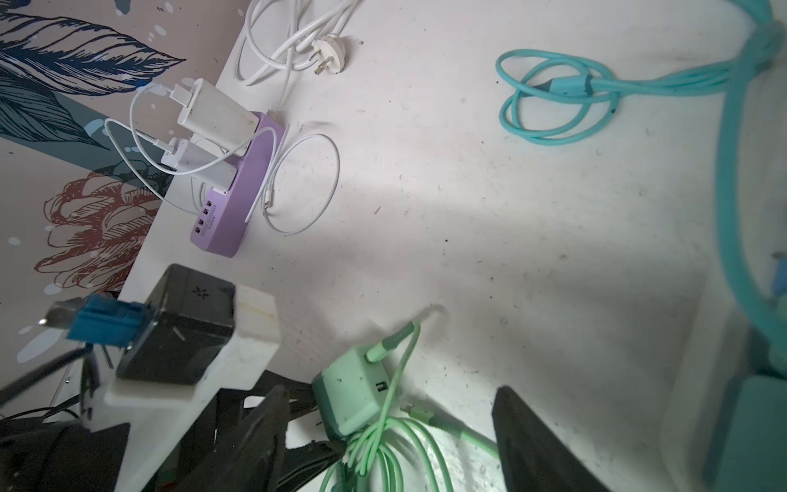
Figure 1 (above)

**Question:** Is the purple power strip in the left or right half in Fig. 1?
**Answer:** left

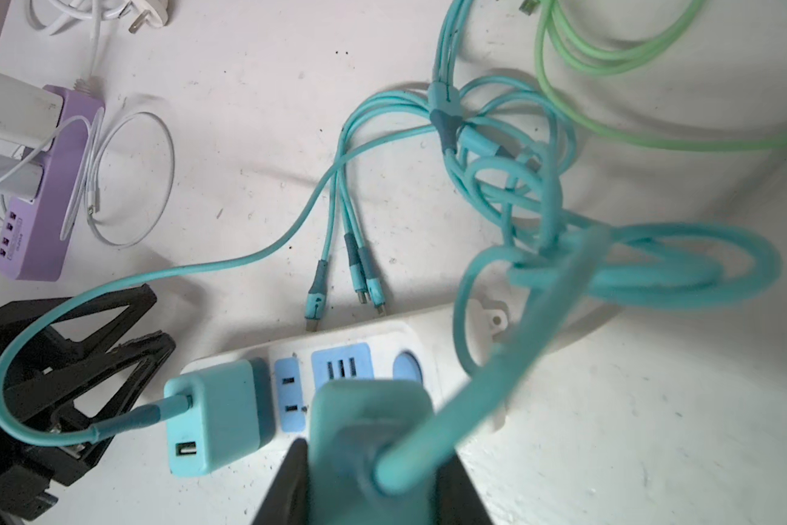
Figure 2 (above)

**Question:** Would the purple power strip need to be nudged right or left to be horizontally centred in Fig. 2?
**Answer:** right

